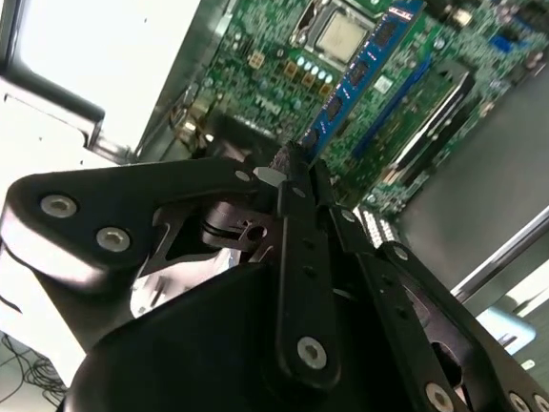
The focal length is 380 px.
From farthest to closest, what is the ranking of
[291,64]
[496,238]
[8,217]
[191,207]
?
1. [291,64]
2. [496,238]
3. [191,207]
4. [8,217]

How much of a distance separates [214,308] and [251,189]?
0.048m

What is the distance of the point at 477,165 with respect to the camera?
1.086 feet

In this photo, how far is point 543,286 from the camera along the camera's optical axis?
485mm

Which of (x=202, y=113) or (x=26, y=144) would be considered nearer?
(x=26, y=144)

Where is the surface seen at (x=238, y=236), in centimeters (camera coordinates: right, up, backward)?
(-1.1, -0.9, -11.6)

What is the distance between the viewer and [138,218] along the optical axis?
0.269 ft

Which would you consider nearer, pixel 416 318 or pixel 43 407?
pixel 416 318

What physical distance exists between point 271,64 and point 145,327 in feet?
0.996

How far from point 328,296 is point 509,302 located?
52.1 centimetres

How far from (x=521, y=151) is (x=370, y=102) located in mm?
130

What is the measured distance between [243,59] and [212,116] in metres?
0.059

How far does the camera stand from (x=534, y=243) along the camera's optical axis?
239 mm

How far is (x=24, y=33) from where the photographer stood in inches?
7.46

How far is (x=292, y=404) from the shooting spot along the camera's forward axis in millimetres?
64

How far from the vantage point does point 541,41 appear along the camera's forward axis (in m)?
0.309

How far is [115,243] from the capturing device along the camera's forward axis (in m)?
0.074

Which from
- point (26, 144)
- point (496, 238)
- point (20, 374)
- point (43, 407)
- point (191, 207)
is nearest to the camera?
point (191, 207)

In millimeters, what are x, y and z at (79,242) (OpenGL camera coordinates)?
(-36, -7, -70)

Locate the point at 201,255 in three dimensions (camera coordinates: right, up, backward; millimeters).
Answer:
(-21, -14, -112)

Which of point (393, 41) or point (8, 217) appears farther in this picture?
point (393, 41)

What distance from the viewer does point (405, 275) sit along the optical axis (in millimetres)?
115

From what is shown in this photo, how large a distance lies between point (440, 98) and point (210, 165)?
226mm
